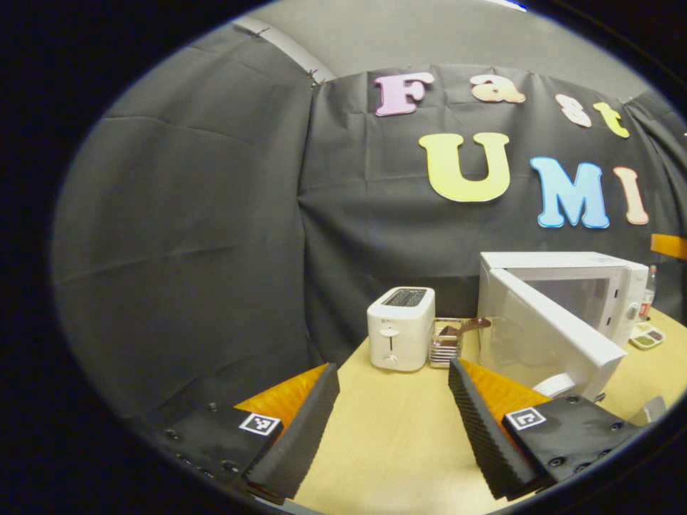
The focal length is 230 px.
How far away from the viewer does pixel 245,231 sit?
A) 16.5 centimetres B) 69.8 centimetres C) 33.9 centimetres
B) 69.8 centimetres
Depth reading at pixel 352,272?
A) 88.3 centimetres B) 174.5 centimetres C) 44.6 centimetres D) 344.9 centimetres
A) 88.3 centimetres
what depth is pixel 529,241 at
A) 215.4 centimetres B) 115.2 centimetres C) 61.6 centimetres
C) 61.6 centimetres
